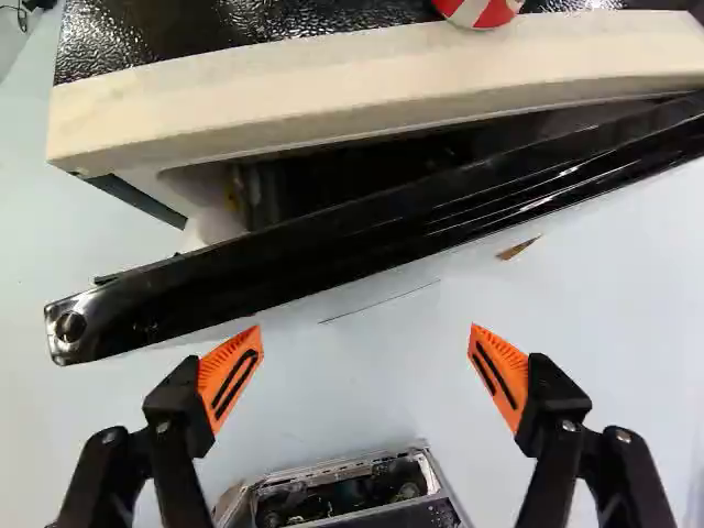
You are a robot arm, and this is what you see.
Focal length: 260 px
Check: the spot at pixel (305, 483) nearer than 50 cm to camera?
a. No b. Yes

a.

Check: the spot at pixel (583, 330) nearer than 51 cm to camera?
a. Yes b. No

b.

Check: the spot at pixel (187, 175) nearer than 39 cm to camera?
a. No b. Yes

b.

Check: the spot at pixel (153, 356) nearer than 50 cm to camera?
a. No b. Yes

a.

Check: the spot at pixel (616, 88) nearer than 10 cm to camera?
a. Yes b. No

b.

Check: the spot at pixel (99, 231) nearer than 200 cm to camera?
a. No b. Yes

b.

